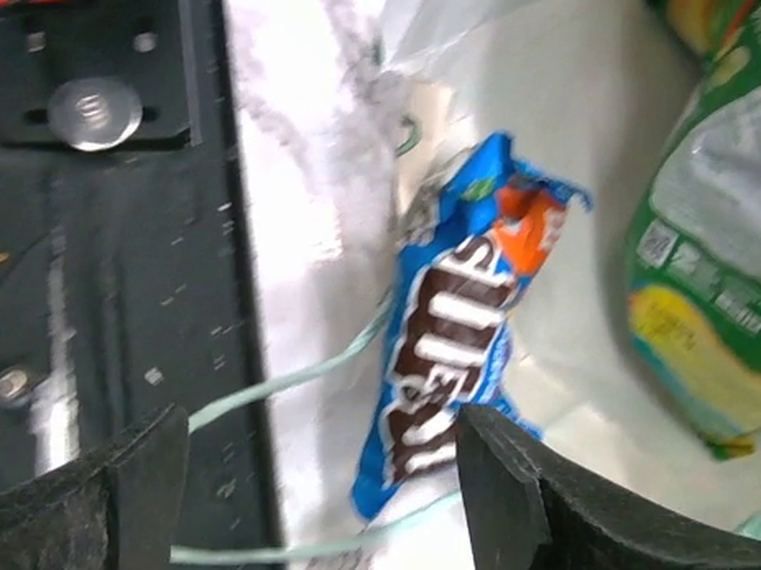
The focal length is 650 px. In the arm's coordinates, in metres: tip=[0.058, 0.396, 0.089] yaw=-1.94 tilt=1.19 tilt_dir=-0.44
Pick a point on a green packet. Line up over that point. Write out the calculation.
Green packet: at (751, 230)
Going straight down, the gripper lands at: (288, 455)
Gap right in the image ≈ 0.121 m
Gap up in the image ≈ 0.054 m
Image right, in the arm's axes = (cos(yaw), sin(yaw)) = (cos(-1.94), sin(-1.94)) = (-0.361, -0.933)
Image up, in the arm's axes = (-sin(yaw), cos(yaw)) = (0.933, -0.361)
Move = gap right × image right + gap up × image up = 0.121 × (-0.361, -0.933) + 0.054 × (0.933, -0.361) = (0.007, -0.132) m
New position = tip + move = (0.058, 0.396) + (0.007, -0.132) = (0.065, 0.264) m
Distance to move = √(0.007² + (-0.132)²) = 0.132 m
Already lined up (within 0.02 m)? 0.132 ≥ 0.02, so no
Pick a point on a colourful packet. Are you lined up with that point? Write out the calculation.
Colourful packet: at (467, 266)
Going straight down, the gripper lands at: (288, 455)
Gap right in the image ≈ 0.034 m
Gap up in the image ≈ 0.036 m
Image right, in the arm's axes = (cos(yaw), sin(yaw)) = (cos(-1.94), sin(-1.94)) = (-0.361, -0.933)
Image up, in the arm's axes = (-sin(yaw), cos(yaw)) = (0.933, -0.361)
Move = gap right × image right + gap up × image up = 0.034 × (-0.361, -0.933) + 0.036 × (0.933, -0.361) = (0.021, -0.045) m
New position = tip + move = (0.058, 0.396) + (0.021, -0.045) = (0.079, 0.351) m
Distance to move = √(0.021² + (-0.045)²) = 0.050 m
Lined up (within 0.02 m)? 0.050 ≥ 0.02, so no
